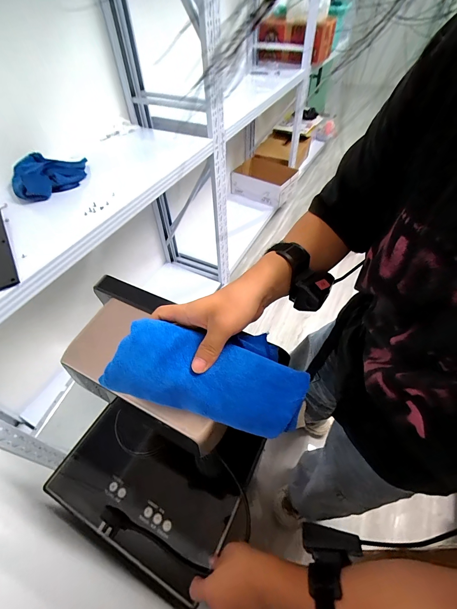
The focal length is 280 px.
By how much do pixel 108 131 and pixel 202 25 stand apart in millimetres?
510

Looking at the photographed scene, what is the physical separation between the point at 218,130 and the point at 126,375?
3.658 ft

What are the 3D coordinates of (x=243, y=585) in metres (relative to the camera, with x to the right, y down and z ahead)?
(0.018, 0.344, 0.345)

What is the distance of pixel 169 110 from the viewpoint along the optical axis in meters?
1.121

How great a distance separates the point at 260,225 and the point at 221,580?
2.001 metres

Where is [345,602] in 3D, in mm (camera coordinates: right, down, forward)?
(120, 307, 291)

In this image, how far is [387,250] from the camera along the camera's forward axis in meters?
0.296

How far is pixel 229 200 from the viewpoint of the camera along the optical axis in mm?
2099

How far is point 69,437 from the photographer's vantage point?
1.049 m

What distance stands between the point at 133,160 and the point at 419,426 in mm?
1316

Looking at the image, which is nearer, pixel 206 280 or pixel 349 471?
pixel 349 471

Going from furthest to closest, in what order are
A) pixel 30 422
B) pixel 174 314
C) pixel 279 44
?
pixel 279 44, pixel 30 422, pixel 174 314

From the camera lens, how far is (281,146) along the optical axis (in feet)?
8.127

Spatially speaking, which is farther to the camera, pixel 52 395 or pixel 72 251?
pixel 52 395

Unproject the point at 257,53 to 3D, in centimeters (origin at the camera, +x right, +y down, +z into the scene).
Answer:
(18.7, -163.6, 184.3)

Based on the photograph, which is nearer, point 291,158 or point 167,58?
point 167,58

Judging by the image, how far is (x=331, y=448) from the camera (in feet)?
2.068

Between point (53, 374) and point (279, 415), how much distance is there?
4.358ft

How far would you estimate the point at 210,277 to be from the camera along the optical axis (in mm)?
1707

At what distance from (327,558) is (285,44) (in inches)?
95.31

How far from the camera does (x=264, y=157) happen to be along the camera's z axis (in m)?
2.418

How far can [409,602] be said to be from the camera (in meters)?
0.263

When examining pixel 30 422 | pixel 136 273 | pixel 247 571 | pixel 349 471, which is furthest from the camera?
pixel 136 273
